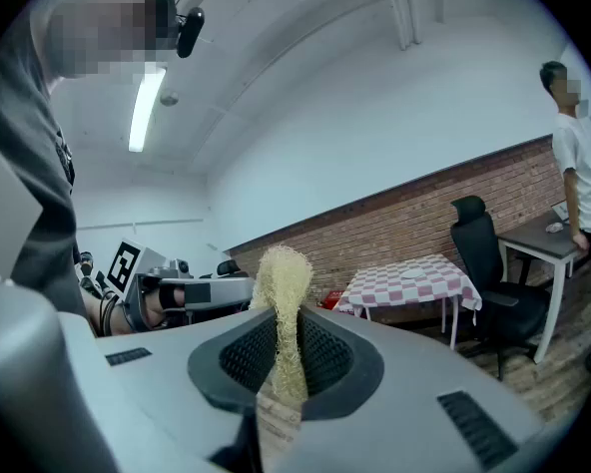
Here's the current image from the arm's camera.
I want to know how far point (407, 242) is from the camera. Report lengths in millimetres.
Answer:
1221 millimetres
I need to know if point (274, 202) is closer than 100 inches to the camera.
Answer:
yes
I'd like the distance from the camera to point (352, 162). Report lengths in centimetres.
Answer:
127.6 centimetres
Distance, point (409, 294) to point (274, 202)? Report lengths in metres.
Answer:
1.643 metres
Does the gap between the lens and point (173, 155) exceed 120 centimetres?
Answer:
yes
